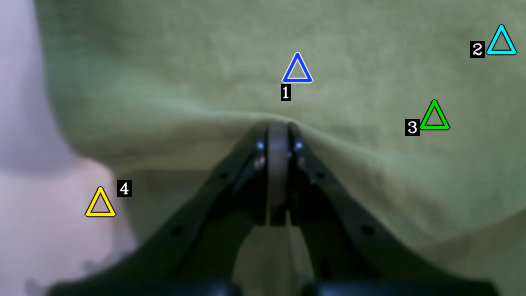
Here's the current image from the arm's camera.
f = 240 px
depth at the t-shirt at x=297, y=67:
13 centimetres
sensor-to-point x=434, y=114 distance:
14 centimetres
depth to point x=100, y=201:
12 centimetres
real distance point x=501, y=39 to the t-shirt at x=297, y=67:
12 centimetres
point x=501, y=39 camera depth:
14 centimetres
